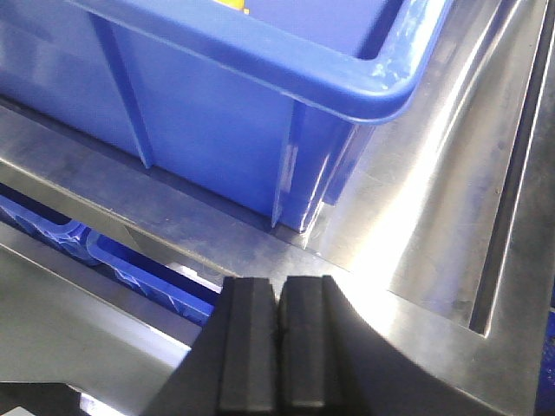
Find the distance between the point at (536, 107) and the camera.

0.376 m

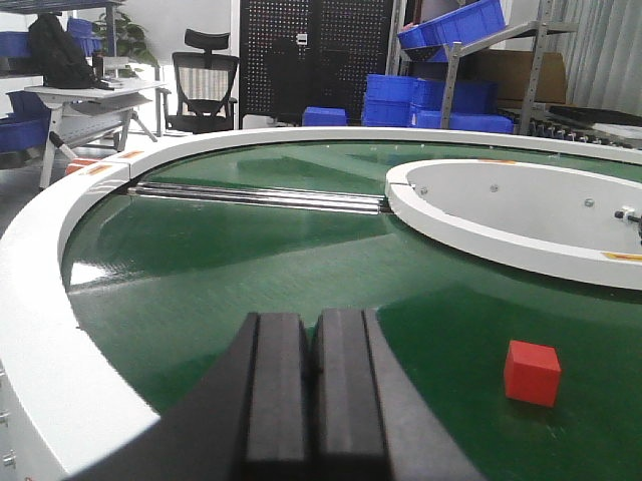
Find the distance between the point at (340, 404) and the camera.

0.086 m

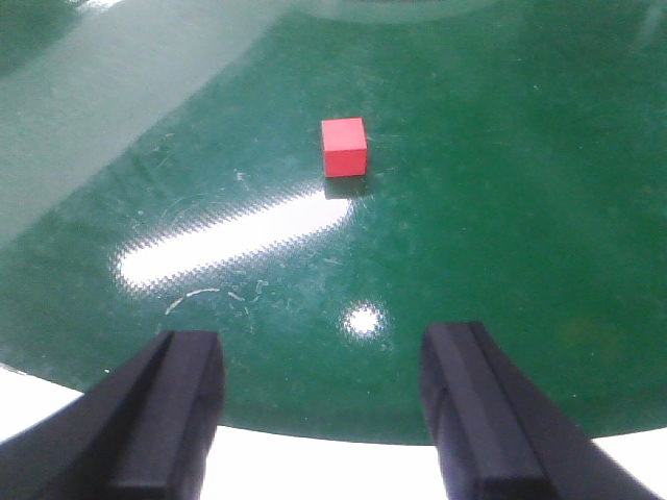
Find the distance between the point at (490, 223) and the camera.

0.417 m

